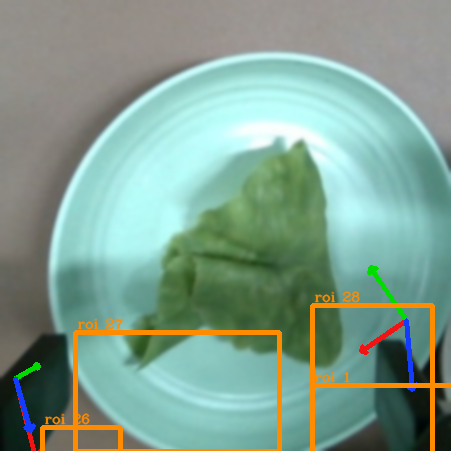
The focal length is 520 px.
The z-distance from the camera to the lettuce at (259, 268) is 24.5 cm.
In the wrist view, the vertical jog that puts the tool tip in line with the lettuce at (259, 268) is 0.7 cm up.
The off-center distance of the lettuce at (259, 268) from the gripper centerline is 1.2 cm right.
